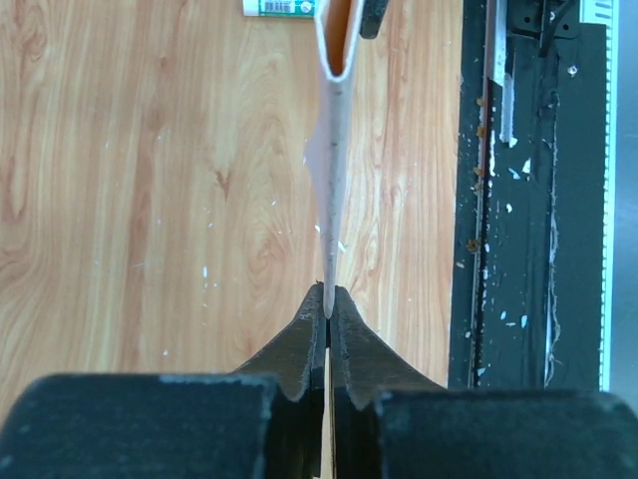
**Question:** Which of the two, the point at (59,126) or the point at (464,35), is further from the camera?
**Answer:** the point at (464,35)

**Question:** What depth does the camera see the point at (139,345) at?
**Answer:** 0.341 metres

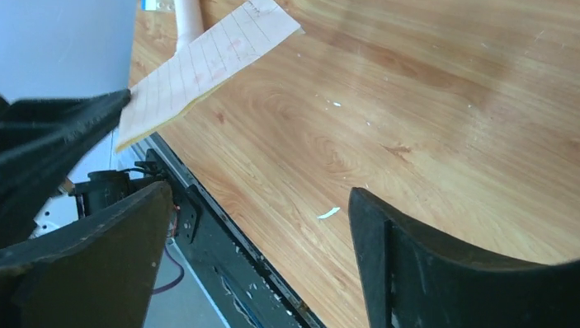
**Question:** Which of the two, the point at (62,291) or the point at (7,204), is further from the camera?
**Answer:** the point at (7,204)

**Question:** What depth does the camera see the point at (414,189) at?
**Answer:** 0.284 metres

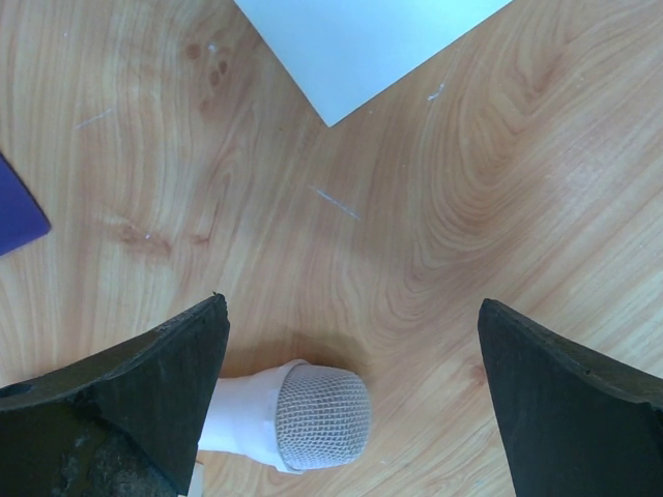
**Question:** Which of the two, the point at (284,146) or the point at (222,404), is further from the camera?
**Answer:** the point at (222,404)

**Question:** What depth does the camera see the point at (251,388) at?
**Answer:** 0.204 metres

